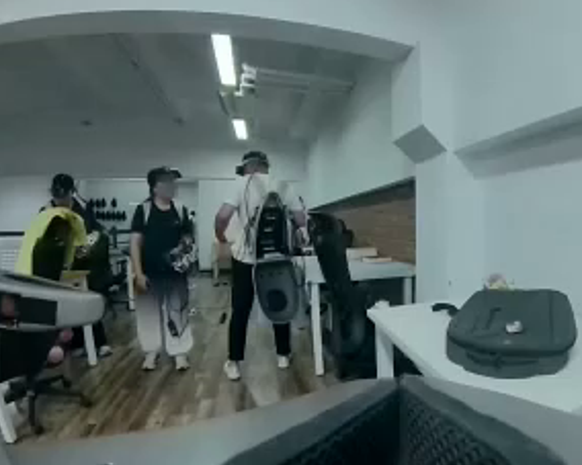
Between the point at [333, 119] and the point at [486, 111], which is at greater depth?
the point at [333, 119]

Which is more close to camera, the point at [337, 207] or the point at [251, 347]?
the point at [251, 347]

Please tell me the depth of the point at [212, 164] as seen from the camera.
5.97 m

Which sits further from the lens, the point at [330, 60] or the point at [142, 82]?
the point at [142, 82]

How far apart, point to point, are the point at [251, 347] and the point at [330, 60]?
3.10 m

